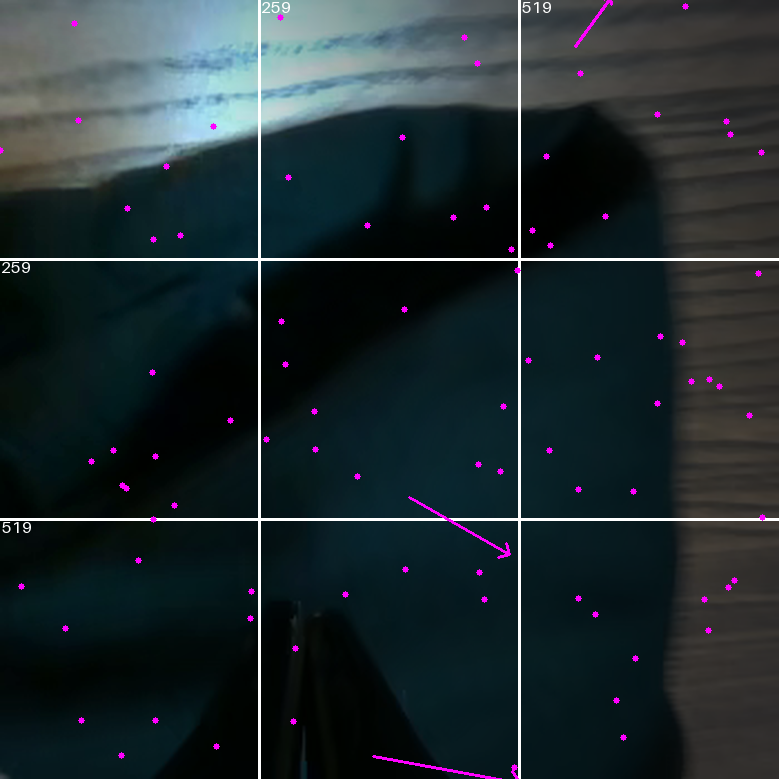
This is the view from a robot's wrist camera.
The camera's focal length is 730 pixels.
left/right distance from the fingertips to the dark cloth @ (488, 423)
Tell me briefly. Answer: Best guess: 5.0 centimetres right.
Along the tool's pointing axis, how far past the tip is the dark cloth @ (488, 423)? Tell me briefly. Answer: 10.3 centimetres.
